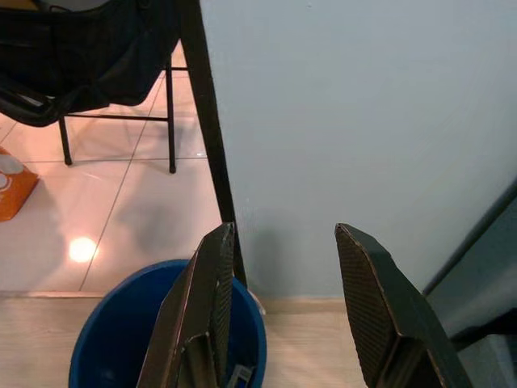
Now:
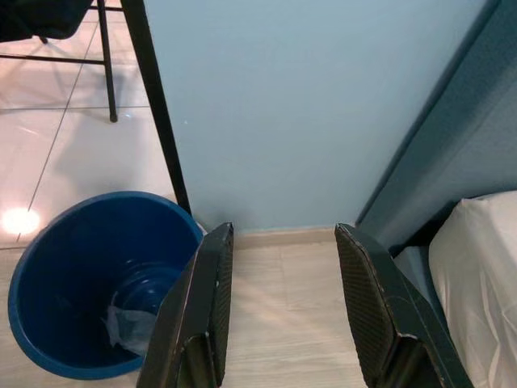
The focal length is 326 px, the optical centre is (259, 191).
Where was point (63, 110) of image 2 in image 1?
[129, 161]
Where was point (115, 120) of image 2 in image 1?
[173, 171]
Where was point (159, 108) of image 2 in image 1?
[221, 186]
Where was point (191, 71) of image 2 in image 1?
[255, 155]
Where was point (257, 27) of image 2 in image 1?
[325, 116]
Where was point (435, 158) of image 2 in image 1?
out of view
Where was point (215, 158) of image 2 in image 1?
[273, 230]
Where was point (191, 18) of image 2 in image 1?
[258, 111]
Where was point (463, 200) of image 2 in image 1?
out of view
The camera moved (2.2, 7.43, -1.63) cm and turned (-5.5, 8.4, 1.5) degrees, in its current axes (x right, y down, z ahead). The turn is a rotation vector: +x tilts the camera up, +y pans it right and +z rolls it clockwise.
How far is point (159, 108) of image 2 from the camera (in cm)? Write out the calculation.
Same point in image 1: (221, 186)
Lens distortion: small
With the camera's turn undone = (221, 186) rotated by (5.5, -8.4, -1.5) degrees = (170, 156)
Parallax in y = 156 - 108 = 48 px
Pixels from centre = 156 - 191 = -35 px
Depth = (focal length * move down - pixels from centre * move ahead) / parallax = (326 * 7.43 - (-35) * (-1.63)) / 48 = (2422.18 - 57.05) / 48 = 2365.13 / 48 = 49.3 cm
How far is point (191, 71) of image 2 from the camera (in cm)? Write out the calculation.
Same point in image 1: (255, 155)
Lens distortion: small
With the camera's turn undone = (255, 155) rotated by (5.5, -8.4, -1.5) degrees = (205, 123)
Parallax in y = 123 - 71 = 52 px
Pixels from centre = 123 - 191 = -68 px
Depth = (focal length * move down - pixels from centre * move ahead) / parallax = (326 * 7.43 - (-68) * (-1.63)) / 52 = (2422.18 - 110.84) / 52 = 2311.34 / 52 = 44.4 cm
